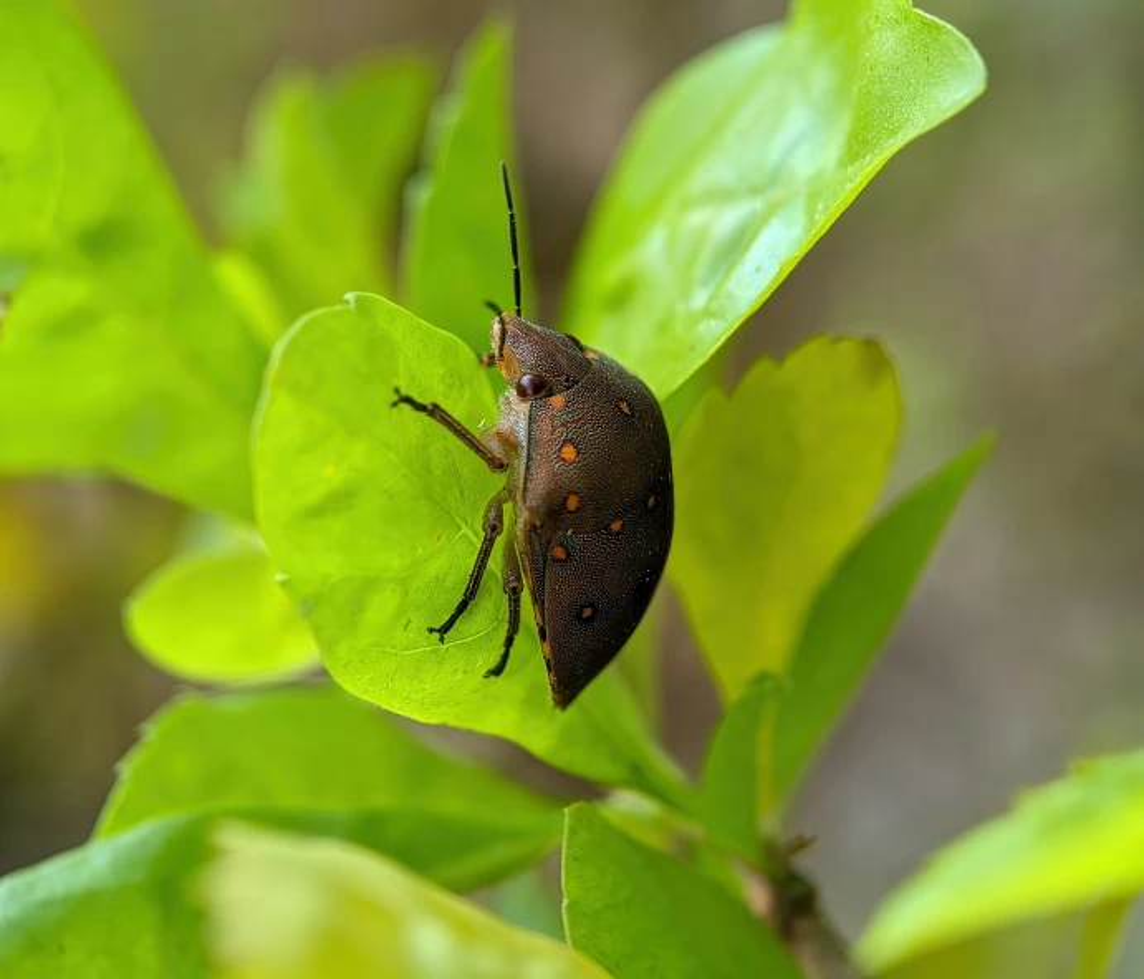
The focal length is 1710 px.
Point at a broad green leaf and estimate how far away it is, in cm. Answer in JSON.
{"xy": [414, 544], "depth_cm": 7.5}
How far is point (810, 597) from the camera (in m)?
0.093
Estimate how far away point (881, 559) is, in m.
0.091
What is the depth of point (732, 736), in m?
0.083
